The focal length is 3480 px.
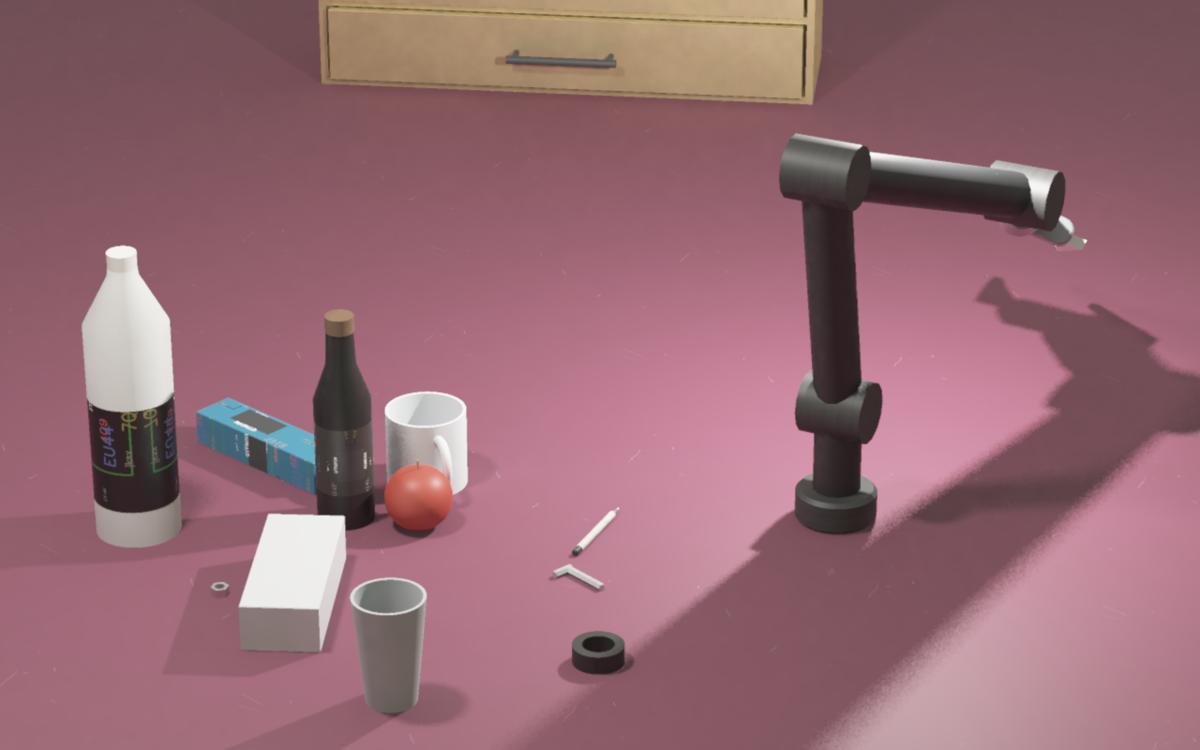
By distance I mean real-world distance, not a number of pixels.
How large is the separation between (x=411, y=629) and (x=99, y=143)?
1532 millimetres

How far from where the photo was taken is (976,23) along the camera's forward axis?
5005mm

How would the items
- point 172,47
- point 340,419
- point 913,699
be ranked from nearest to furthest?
point 913,699
point 340,419
point 172,47

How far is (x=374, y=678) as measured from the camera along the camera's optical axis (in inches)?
128.33

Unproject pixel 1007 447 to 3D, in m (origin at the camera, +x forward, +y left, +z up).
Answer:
(3.778, -0.442, -0.079)

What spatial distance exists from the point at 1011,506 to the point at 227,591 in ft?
2.707

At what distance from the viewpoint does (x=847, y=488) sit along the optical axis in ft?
11.789

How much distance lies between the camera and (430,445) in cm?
364.2

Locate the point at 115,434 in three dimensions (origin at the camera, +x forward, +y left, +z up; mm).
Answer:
(3519, 489, -60)

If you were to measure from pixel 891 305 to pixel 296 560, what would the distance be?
0.968 meters

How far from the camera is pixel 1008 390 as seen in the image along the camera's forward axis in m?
3.907

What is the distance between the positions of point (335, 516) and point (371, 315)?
0.602 meters

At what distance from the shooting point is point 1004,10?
5056mm

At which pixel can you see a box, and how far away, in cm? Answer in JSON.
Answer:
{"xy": [259, 442], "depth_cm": 371.4}

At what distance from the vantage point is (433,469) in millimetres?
3595

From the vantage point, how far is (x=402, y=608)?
10.787ft

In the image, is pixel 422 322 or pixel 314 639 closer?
pixel 314 639

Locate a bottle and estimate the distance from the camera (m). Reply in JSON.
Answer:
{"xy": [131, 410], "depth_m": 3.506}

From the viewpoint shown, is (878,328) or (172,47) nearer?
(878,328)
